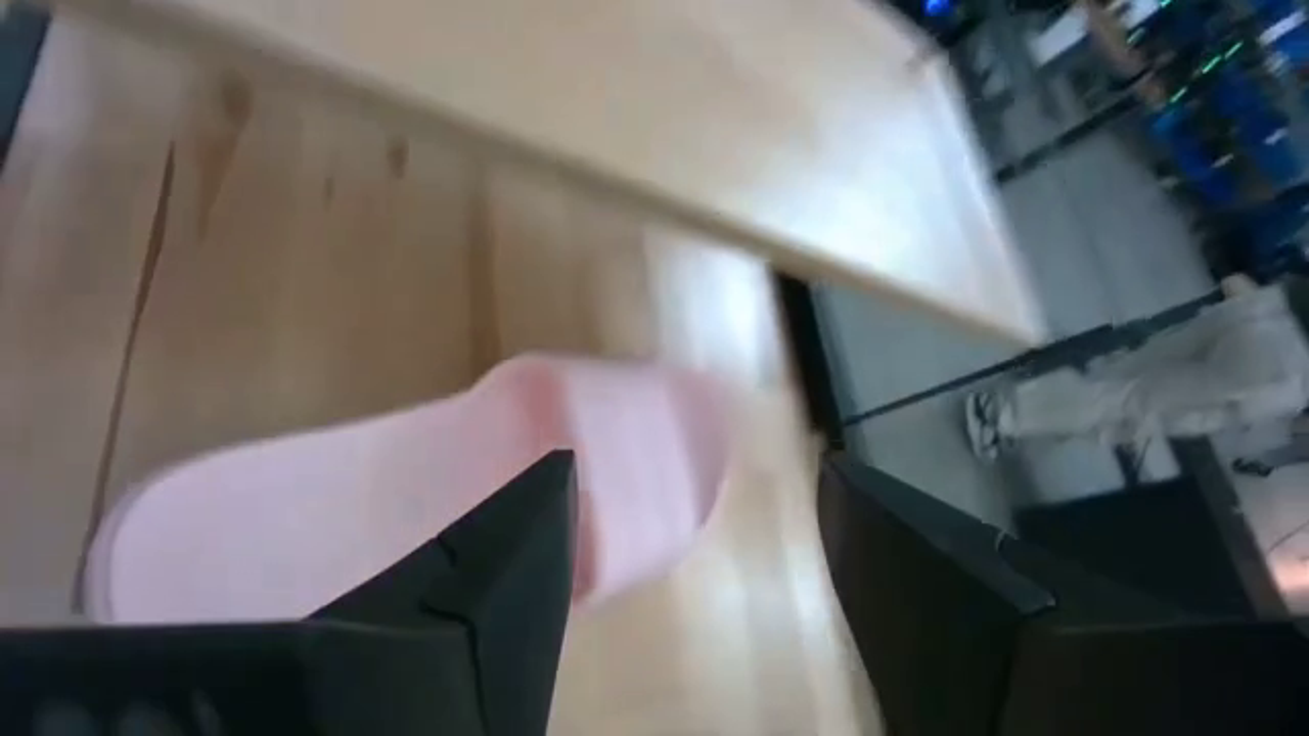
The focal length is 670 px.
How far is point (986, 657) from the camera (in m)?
0.064
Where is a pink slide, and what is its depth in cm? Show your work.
Pixel: (389, 510)
Edges: (119, 502), (726, 470)
Apparent size = sqrt((726 - 119)^2 + (502 - 470)^2) = 608 px
True size: about 21.7 cm
Depth = focal length * true size / apparent size = 670 * 21.7 / 608 = 23.9 cm
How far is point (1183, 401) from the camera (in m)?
2.103
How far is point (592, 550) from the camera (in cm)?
22.3
